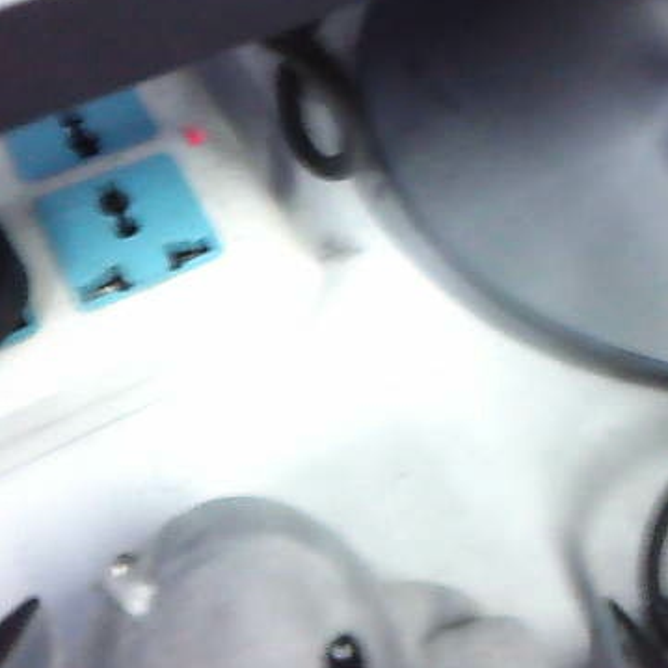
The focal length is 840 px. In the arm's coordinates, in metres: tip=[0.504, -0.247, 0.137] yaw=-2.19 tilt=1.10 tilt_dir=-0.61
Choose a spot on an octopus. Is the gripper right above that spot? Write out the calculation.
Octopus: pixel (281, 626)
Where the gripper would land: (337, 665)
Gap right in the image ≈ -0.008 m
Gap up in the image ≈ 0.004 m
Image right, in the arm's axes = (cos(yaw), sin(yaw)) = (cos(-2.19), sin(-2.19)) = (-0.580, -0.814)
Image up, in the arm's axes = (-sin(yaw), cos(yaw)) = (0.814, -0.580)
Move = gap right × image right + gap up × image up = -0.008 × (-0.580, -0.814) + 0.004 × (0.814, -0.580) = (0.008, 0.004) m
Goal = tip + move = (0.504, -0.247) + (0.008, 0.004) = (0.512, -0.243) m
Length of the move = √(0.008² + 0.004²) = 0.009 m
Lined up (within 0.02 m)? 0.009 < 0.02, so yes
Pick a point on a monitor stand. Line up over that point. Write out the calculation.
Monitor stand: pixel (626, 198)
Where the gripper would land: (337, 665)
Gap right in the image ≈ 0.068 m
Gap up in the image ≈ 0.126 m
Image right, in the arm's axes = (cos(yaw), sin(yaw)) = (cos(-2.19), sin(-2.19)) = (-0.580, -0.814)
Image up, in the arm's axes = (-sin(yaw), cos(yaw)) = (0.814, -0.580)
Move = gap right × image right + gap up × image up = 0.068 × (-0.580, -0.814) + 0.126 × (0.814, -0.580) = (0.063, -0.128) m
Goal = tip + move = (0.504, -0.247) + (0.063, -0.128) = (0.567, -0.375) m
Length of the move = √(0.063² + (-0.128)²) = 0.143 m
Lined up before moving (within 0.02 m)? 0.143 ≥ 0.02, so no
